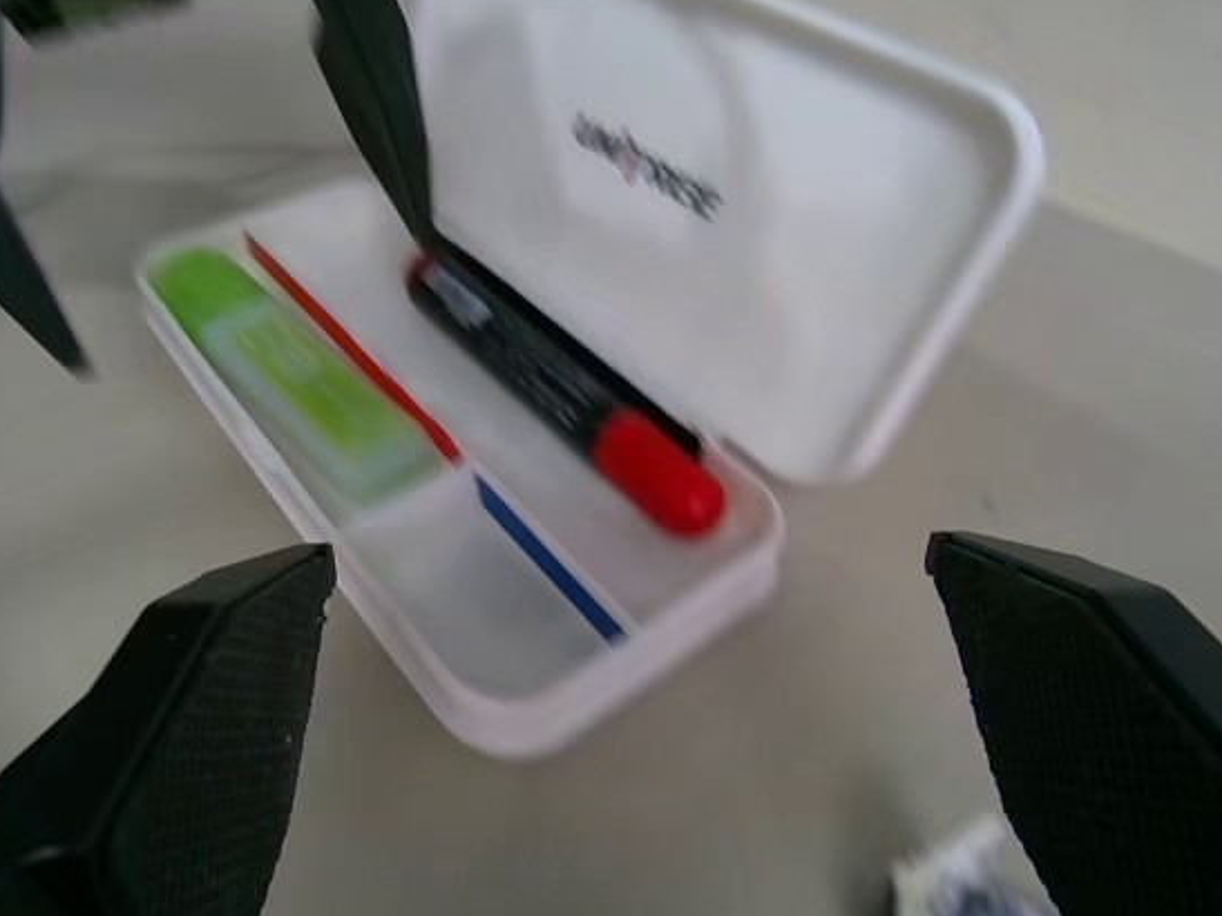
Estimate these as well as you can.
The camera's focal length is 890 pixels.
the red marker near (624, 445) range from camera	21.6 cm
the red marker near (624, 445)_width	1.6 cm
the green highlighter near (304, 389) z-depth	23.3 cm
